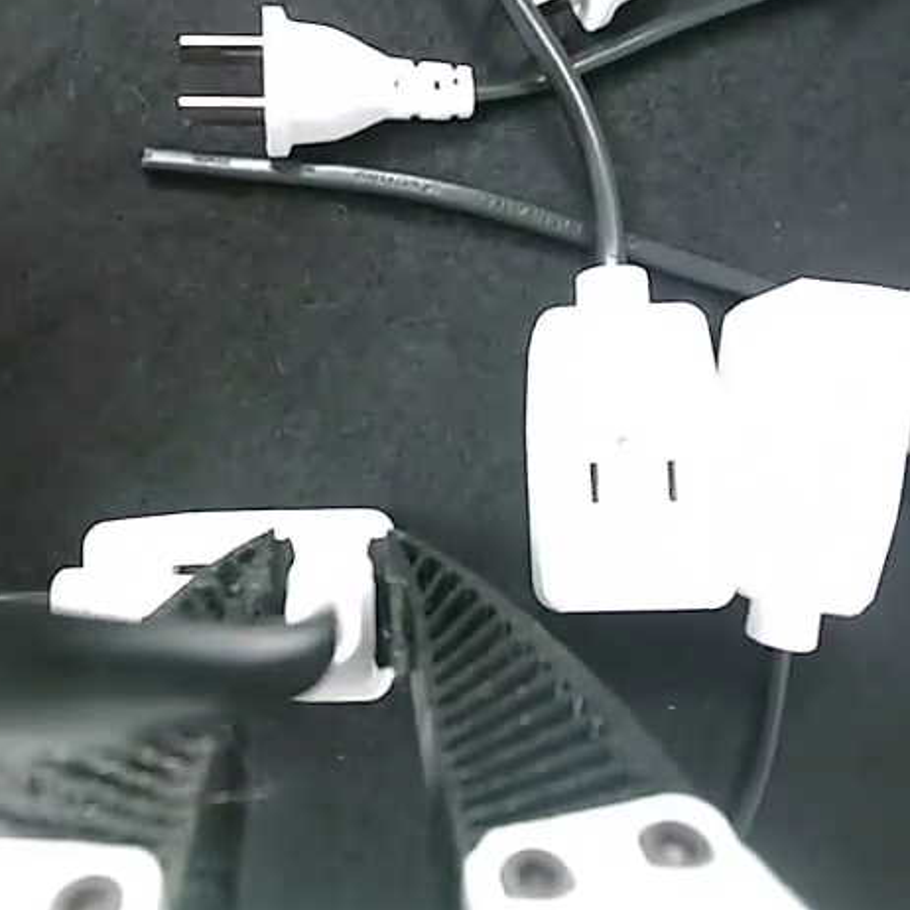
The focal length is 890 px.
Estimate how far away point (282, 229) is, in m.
0.165
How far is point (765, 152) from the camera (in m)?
0.166
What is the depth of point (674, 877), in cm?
7.4
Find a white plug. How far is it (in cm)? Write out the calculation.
Location: (333, 87)
Endpoints: (304, 142), (340, 29)
Size in pixels = sqrt((340 - 304)^2 + (142 - 29)^2) = 119 px
Physical size: about 2.1 cm
Depth = focal length * physical size / size in pixels = 890 * 2.1 / 119 = 15.7 cm
